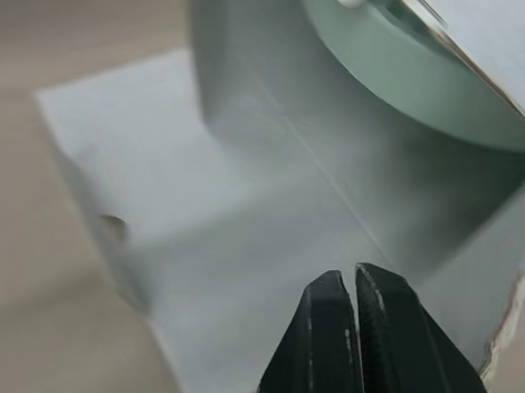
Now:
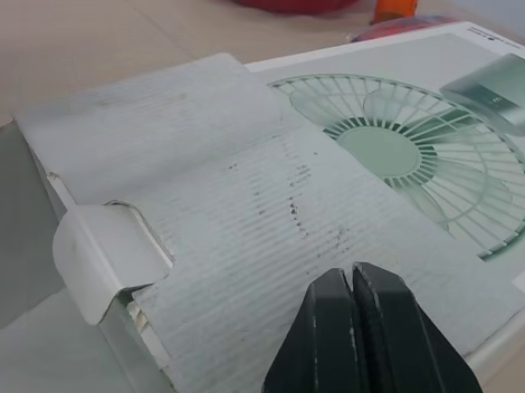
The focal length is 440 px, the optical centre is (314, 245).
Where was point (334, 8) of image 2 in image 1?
out of view
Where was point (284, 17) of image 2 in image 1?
out of view
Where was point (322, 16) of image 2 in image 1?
out of view
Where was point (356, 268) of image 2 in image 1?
on the gripper
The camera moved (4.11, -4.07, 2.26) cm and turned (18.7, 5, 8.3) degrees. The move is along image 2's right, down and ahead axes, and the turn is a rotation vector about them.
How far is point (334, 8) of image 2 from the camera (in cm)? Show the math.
In image 1: out of view, so can't triangulate
Depth by eye ≈ 47.9 cm
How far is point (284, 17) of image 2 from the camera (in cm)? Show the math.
In image 1: out of view, so can't triangulate
Depth by eye ≈ 49.1 cm
